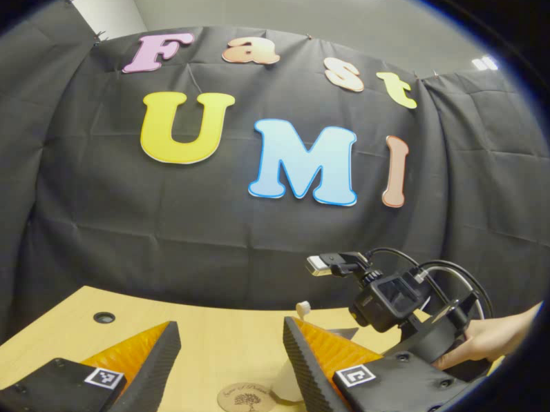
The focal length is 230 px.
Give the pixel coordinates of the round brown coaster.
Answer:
(246, 399)

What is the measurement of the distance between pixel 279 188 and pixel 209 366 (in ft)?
1.96

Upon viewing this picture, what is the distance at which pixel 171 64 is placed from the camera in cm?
67.9

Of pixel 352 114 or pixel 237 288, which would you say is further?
pixel 352 114

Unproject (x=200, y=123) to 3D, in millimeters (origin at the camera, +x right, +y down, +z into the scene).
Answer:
(-243, -331, 683)

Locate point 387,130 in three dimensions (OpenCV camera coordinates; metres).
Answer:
(0.527, -0.392, 0.866)

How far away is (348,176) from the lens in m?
0.79

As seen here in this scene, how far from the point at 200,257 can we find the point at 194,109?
586 mm

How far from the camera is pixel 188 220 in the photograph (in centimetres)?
64.5

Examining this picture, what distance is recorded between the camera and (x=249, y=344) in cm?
40.1

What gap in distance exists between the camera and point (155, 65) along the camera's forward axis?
0.66 metres

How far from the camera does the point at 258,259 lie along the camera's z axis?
0.69 metres

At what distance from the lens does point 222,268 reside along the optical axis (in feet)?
2.15

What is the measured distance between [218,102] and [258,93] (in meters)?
0.16

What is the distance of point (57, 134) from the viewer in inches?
20.94

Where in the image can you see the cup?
(285,384)

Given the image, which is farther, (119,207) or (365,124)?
(365,124)

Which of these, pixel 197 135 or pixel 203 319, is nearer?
pixel 203 319

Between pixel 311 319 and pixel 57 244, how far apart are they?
0.95 meters
